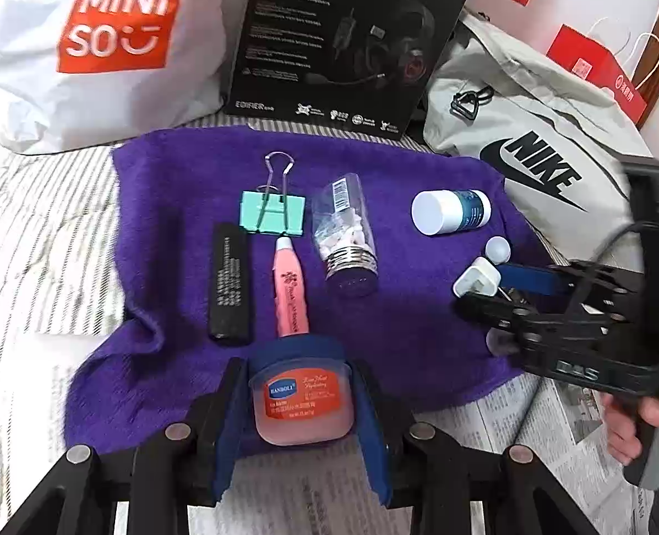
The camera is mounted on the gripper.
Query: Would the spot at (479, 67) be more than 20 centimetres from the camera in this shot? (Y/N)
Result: Y
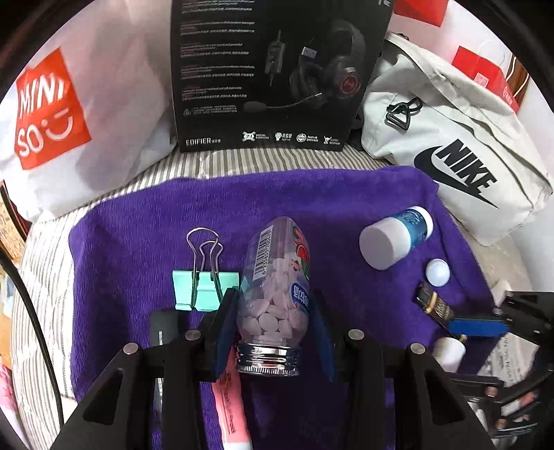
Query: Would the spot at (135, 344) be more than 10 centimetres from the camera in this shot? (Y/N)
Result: N
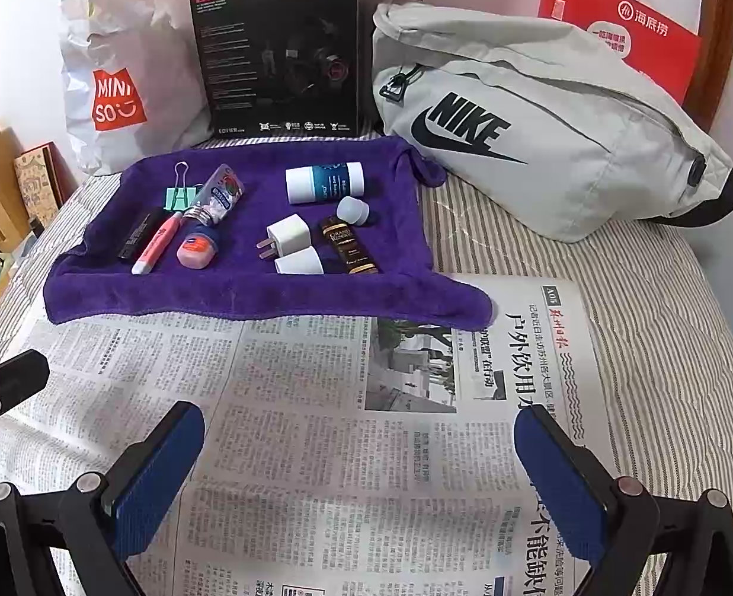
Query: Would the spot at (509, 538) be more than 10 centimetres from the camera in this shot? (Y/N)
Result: Y
